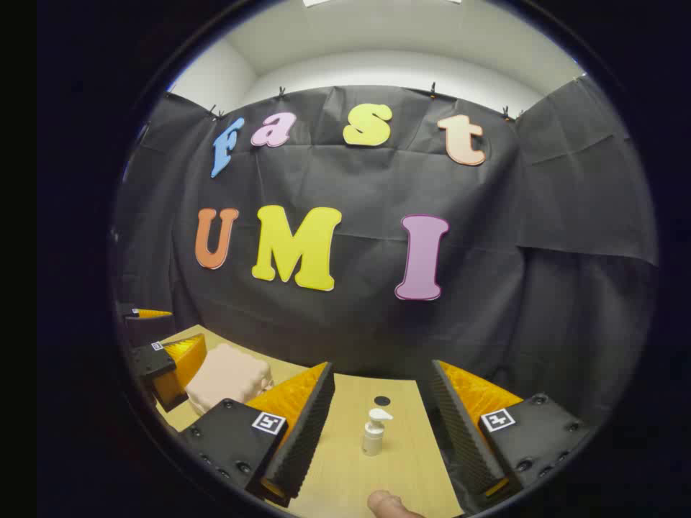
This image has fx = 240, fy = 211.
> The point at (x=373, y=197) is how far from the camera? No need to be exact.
810 mm
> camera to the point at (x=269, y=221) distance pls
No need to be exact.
887 mm
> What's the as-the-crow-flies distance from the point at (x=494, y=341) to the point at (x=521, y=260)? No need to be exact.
382 mm
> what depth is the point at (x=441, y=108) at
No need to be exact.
792 mm
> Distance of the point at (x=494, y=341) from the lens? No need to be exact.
737 mm
